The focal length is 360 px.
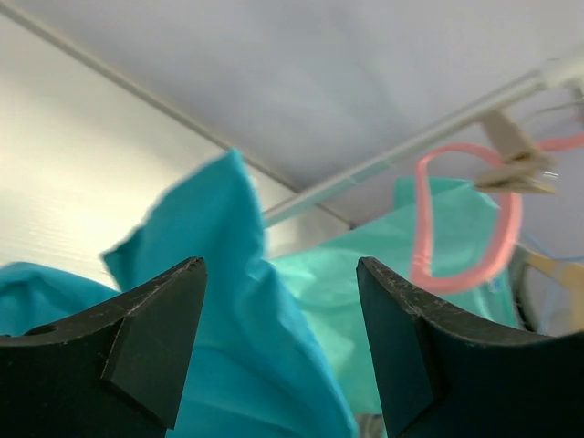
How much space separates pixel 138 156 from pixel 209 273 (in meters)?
0.372

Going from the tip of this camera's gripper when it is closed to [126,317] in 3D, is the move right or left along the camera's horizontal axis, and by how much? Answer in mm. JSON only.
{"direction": "left", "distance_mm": 34}

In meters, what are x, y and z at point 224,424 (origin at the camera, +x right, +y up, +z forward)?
(-0.043, -0.123, 0.218)

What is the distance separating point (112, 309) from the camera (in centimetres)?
8.9

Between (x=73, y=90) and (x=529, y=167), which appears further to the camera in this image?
(x=73, y=90)

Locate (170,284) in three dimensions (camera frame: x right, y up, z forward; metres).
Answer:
(-0.038, -0.018, 0.109)

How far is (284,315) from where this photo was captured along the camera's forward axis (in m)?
0.203

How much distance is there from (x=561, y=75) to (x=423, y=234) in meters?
0.191

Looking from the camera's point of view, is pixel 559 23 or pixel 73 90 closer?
pixel 73 90

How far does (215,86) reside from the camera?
629 mm

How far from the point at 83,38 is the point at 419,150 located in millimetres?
510

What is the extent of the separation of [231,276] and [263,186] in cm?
55.8

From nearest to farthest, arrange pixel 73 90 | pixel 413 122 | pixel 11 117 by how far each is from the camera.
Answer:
1. pixel 11 117
2. pixel 73 90
3. pixel 413 122

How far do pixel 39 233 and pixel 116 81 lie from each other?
0.305 m

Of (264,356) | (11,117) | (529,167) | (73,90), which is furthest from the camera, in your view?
(73,90)

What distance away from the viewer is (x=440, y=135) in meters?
0.384

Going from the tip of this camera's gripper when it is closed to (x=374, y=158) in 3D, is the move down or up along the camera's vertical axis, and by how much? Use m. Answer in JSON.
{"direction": "up", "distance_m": 0.094}

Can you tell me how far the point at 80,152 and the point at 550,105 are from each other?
846 millimetres

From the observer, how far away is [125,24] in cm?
51.8

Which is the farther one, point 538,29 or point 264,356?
point 538,29

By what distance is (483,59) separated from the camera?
0.652 metres

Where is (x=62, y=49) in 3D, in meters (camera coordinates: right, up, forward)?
(-0.330, 0.248, 0.502)

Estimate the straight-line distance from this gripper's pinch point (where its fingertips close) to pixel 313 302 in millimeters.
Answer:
478

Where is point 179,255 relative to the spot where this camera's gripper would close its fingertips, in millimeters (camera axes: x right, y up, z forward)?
(-67, -3, 75)

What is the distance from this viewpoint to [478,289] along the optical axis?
55.2 centimetres

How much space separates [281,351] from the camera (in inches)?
7.97

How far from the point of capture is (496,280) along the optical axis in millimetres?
554
